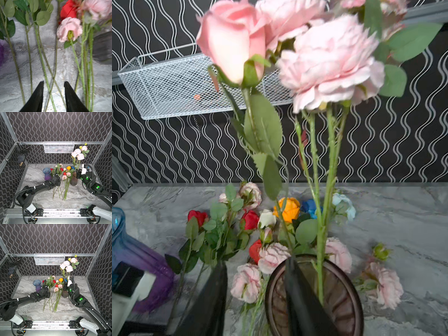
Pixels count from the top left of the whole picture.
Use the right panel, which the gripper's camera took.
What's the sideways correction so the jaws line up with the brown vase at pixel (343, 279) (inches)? Right 3.9 in
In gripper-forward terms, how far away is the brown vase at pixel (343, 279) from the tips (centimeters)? 6.8 cm
